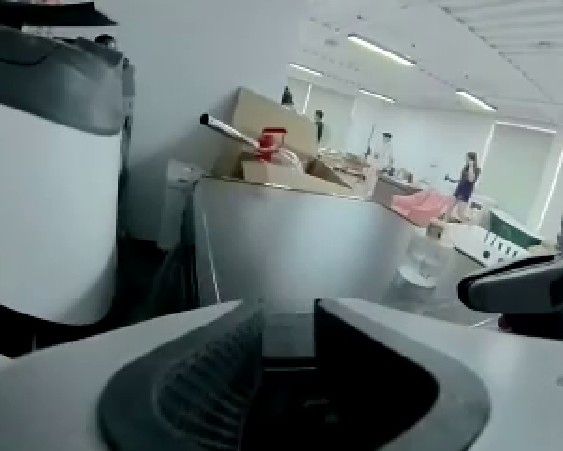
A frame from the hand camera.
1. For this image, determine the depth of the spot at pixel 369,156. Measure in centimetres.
The camera is 625.8 centimetres from the spot at pixel 369,156.
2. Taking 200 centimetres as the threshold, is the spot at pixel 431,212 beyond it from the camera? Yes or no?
yes
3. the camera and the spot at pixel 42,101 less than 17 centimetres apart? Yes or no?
no
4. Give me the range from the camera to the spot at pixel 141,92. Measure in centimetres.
It's roughly 128.2 centimetres from the lens.
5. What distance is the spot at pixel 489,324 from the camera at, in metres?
0.346 metres, roughly.
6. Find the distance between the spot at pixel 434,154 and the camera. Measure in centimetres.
Its depth is about 584.2 centimetres.
